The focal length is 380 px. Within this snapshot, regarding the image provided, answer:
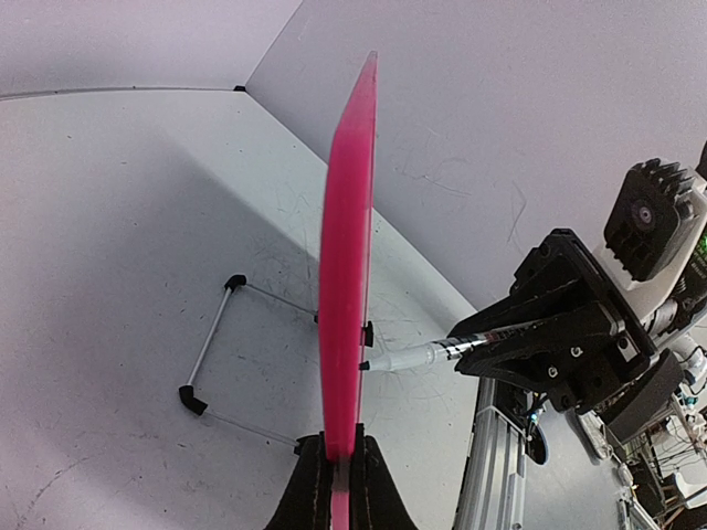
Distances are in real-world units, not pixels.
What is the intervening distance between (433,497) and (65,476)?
336 mm

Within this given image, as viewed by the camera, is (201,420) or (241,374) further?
(241,374)

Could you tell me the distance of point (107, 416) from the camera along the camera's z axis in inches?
8.15

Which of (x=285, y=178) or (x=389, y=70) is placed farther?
(x=389, y=70)

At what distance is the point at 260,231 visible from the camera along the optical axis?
18.12 inches

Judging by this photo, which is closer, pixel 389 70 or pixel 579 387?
pixel 579 387

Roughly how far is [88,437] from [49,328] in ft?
0.285

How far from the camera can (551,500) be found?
0.429 meters

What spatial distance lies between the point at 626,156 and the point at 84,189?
0.831 m

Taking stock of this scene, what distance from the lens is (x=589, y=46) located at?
51.3cm

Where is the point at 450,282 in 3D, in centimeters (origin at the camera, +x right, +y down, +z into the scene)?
(21.9, 5.0, 75.5)

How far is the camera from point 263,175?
0.564m

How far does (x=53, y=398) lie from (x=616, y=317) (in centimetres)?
34.2

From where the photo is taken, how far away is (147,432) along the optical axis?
21.9 cm

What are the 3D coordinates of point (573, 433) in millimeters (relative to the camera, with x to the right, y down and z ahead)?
(484, 370, 632)

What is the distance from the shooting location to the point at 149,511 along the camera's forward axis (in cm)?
18.2

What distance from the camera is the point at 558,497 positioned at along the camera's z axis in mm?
445
